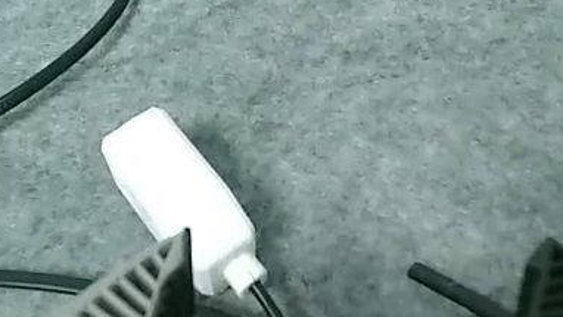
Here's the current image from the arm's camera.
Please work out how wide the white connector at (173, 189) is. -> 2.4 cm
